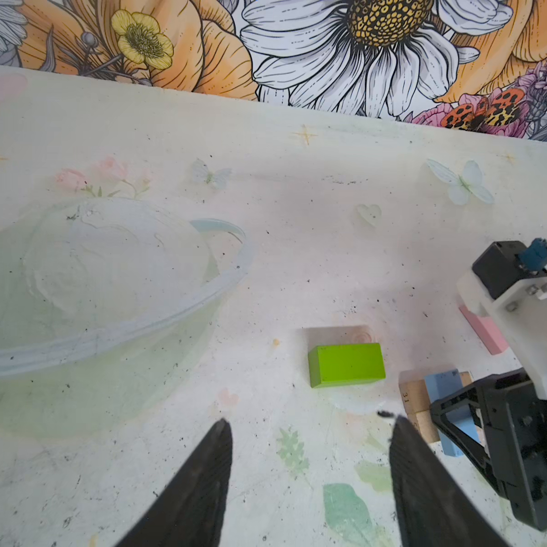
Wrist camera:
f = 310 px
[request] Distance from the end of the fingers to the green brick near (340,365), please. Give it in centimeters.
[reply] Estimated at 17.0 cm.
